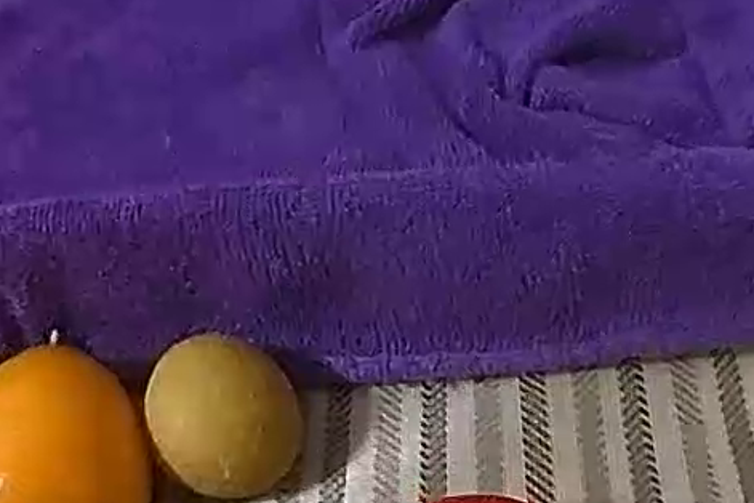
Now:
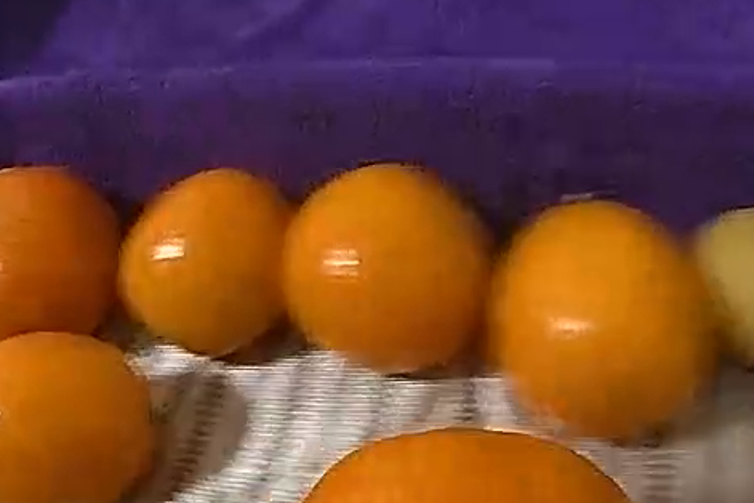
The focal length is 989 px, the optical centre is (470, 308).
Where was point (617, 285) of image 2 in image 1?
[32, 445]
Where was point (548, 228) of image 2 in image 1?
out of view
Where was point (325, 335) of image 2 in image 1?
out of view
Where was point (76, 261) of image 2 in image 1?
out of view
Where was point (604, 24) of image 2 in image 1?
[146, 126]
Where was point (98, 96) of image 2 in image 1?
out of view
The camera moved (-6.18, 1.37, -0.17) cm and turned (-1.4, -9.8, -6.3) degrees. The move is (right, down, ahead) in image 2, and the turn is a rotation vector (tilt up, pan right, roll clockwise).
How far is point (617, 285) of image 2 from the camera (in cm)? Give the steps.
In image 1: (32, 445)
Lens distortion: too large to triangulate
Depth ~ 14.1 cm
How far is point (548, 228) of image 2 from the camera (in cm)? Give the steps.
In image 1: out of view, so can't triangulate
Depth ~ 15.2 cm
